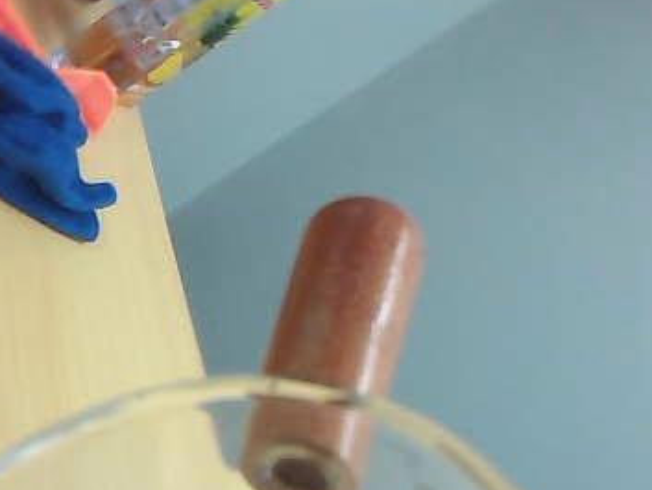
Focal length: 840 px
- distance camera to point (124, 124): 35.0in
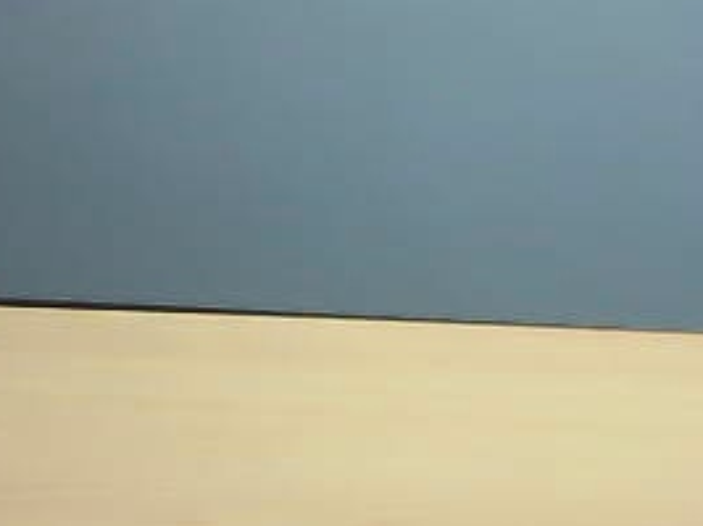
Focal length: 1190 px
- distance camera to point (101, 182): 84.1in
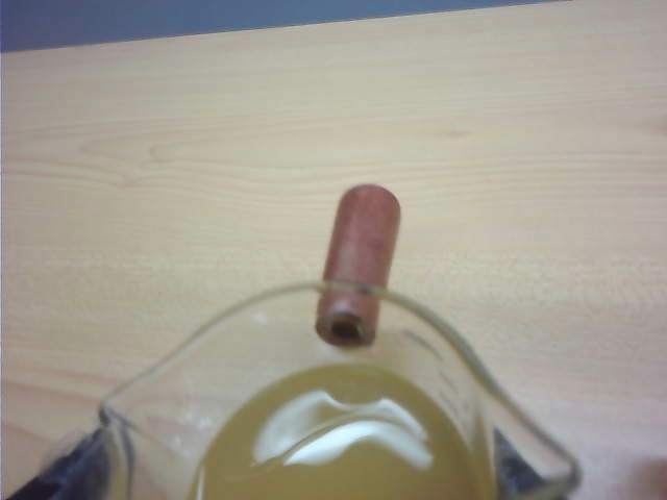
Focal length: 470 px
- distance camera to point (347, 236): 4.7in
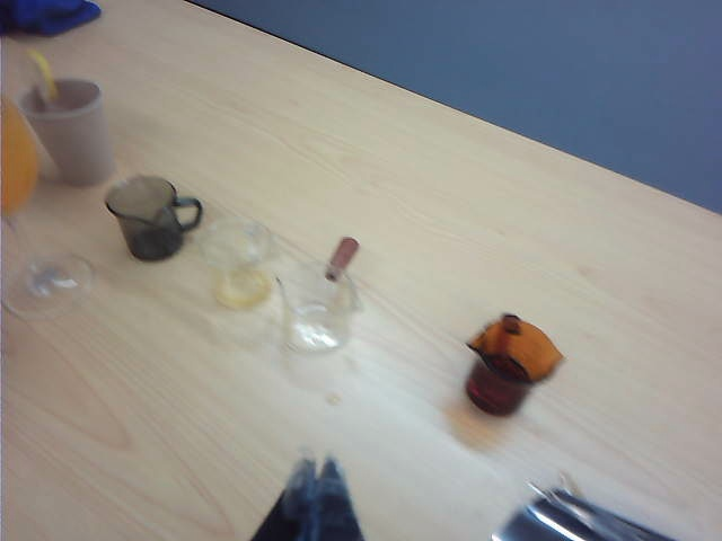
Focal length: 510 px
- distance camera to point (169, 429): 15.2in
